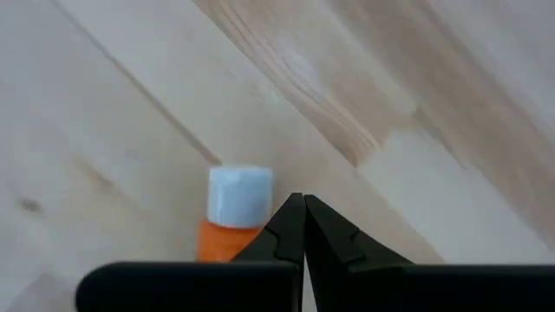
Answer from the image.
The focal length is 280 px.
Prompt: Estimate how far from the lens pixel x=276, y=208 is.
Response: I'd estimate 13.7 centimeters.

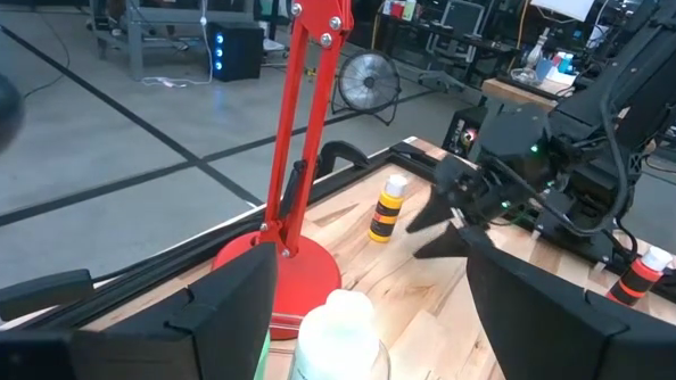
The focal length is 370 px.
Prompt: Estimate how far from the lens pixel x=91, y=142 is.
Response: I'd estimate 219.2 centimeters.

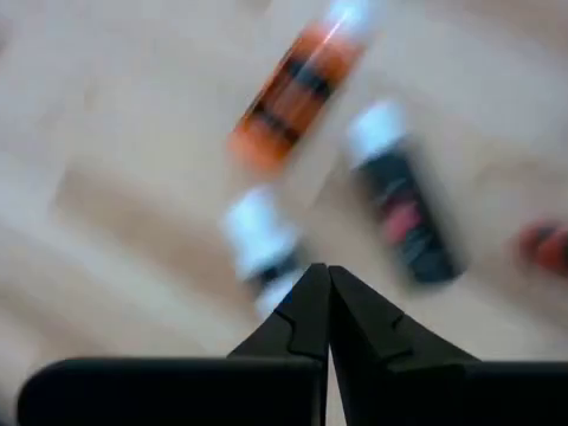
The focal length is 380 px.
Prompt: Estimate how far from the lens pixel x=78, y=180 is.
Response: I'd estimate 25.5 centimeters.

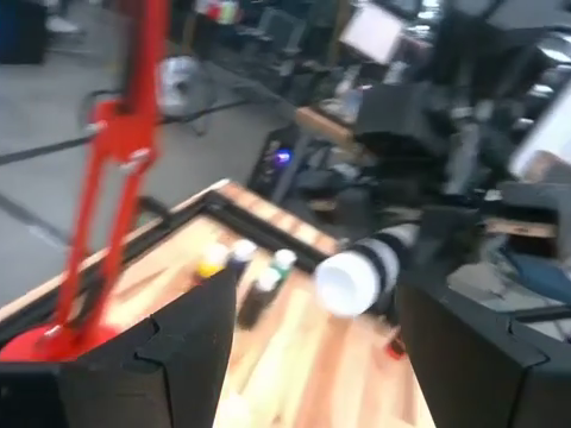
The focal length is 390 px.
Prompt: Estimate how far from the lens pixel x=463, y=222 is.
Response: I'd estimate 22.7 centimeters.

